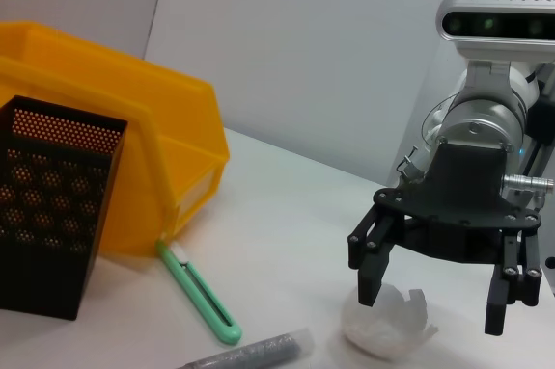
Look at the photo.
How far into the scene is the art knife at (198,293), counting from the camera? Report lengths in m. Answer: 0.41 m.
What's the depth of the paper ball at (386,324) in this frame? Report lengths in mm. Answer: 425 mm.
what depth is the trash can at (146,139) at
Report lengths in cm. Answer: 40 cm.
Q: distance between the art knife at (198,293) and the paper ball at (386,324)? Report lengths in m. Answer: 0.14 m.
